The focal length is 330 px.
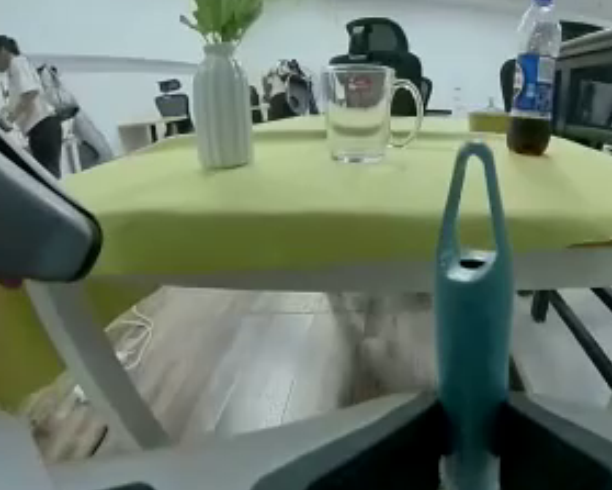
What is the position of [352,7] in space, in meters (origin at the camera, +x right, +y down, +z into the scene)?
(0.442, -4.078, 5.167)

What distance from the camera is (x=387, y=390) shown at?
0.990m

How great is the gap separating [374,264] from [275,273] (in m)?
0.072

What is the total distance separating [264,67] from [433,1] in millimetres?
3112

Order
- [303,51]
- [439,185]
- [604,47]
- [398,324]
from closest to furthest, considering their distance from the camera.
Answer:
[439,185] → [604,47] → [398,324] → [303,51]

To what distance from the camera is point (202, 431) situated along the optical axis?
3.234 ft

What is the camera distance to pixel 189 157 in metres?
0.470

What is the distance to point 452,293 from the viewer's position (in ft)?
0.287

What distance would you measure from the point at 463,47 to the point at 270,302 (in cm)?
539.1

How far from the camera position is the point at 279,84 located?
4136 mm

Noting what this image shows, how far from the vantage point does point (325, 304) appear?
150.4 centimetres

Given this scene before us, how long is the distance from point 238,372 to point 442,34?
229.06 inches

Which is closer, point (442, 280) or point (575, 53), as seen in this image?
point (442, 280)

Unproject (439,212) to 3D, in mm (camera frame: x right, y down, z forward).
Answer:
(80, -21, 194)

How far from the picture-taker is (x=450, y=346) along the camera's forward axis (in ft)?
0.298

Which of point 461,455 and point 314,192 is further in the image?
point 314,192

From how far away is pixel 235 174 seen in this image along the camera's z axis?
33.7 centimetres

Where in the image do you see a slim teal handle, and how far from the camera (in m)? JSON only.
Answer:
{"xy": [468, 306], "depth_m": 0.085}
